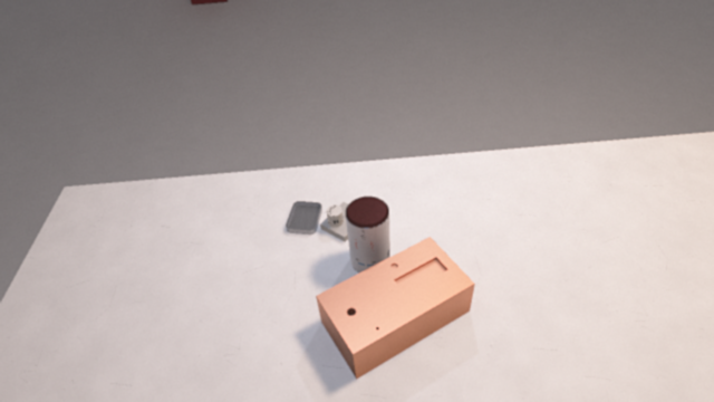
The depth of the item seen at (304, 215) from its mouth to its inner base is 0.8 centimetres.
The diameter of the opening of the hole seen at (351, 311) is 1.3 centimetres.
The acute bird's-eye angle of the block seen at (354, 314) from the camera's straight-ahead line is 63 degrees.
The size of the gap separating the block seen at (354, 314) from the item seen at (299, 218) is 16.4 centimetres.
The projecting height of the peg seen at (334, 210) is 2.9 centimetres.
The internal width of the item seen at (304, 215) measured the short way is 4.8 centimetres.
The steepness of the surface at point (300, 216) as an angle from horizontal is 0 degrees.
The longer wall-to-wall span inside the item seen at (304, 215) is 6.3 centimetres.
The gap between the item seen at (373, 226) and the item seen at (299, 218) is 8.4 centimetres.
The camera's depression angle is 45 degrees.
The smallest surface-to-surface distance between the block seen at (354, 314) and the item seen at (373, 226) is 2.5 centimetres.
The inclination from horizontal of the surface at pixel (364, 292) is 0 degrees.
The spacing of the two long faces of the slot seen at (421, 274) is 2.8 centimetres.
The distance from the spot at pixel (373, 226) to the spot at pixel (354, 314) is 12.6 centimetres.
